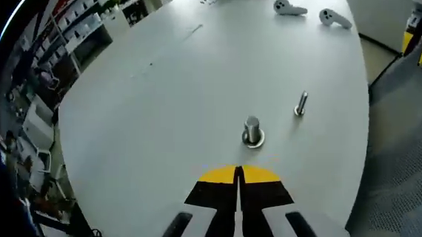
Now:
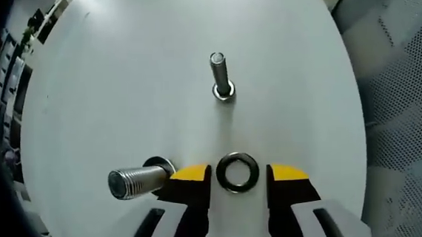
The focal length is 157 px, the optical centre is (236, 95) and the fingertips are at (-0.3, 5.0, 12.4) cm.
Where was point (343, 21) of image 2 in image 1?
[376, 95]
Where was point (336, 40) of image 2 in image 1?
[365, 113]
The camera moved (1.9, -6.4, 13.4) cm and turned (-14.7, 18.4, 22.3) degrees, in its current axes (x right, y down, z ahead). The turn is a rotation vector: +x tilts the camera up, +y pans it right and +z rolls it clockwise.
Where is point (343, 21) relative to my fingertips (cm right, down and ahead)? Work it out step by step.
Match in image 1: (376, 95)
Lens distortion: too large to triangulate
Estimated depth ≈ 19.1 cm
Right of the camera ≈ 17.7 cm
Down from the camera ≈ -12.2 cm
Offset = (right, down, depth) - fingertips = (17.7, -12.2, 19.1) - (-0.3, 5.0, 12.4) = (18.0, -17.2, 6.7) cm
Would closing now pinch that exact spot? no
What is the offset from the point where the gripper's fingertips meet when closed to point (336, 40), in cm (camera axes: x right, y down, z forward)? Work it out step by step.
Match in image 1: (365, 113)
Lens distortion: too large to triangulate
Estimated depth ≈ 17.4 cm
Right of the camera ≈ 13.8 cm
Down from the camera ≈ -7.7 cm
Offset = (right, down, depth) - fingertips = (13.8, -7.7, 17.4) - (-0.3, 5.0, 12.4) = (14.1, -12.7, 5.0) cm
Would closing now pinch that exact spot? no
